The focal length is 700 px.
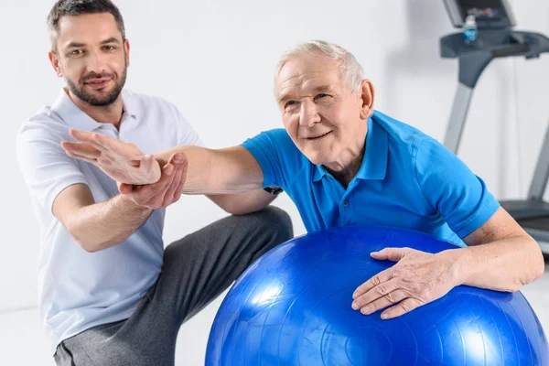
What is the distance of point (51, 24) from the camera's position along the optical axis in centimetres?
209

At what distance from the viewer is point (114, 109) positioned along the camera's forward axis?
2137 millimetres

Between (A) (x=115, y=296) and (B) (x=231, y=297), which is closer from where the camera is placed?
(B) (x=231, y=297)

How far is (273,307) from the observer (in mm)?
1442

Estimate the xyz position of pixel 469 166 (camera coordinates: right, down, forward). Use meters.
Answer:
(1.28, -0.11, 4.60)

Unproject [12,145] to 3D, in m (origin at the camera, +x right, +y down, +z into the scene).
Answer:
(-1.22, -0.18, 3.25)

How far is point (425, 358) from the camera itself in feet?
4.34

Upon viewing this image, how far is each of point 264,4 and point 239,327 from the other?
8.47ft

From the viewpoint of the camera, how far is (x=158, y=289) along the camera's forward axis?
2133mm

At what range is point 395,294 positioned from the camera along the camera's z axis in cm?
138

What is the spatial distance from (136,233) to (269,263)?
2.23 ft

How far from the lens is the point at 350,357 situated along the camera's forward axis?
52.3 inches

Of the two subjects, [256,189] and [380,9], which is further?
[380,9]

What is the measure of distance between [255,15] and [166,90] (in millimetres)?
652

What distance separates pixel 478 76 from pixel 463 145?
34.4 inches

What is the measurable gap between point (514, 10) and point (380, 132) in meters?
3.29

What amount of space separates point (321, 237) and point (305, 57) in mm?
431

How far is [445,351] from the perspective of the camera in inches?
52.7

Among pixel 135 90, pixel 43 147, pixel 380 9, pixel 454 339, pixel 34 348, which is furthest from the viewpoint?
pixel 380 9

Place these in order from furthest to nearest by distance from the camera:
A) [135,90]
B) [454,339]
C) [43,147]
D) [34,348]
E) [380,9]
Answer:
[380,9]
[135,90]
[34,348]
[43,147]
[454,339]

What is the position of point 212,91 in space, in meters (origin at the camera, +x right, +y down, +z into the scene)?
(-0.32, -0.48, 3.64)

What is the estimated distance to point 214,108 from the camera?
3652 millimetres

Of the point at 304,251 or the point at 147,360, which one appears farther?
the point at 147,360
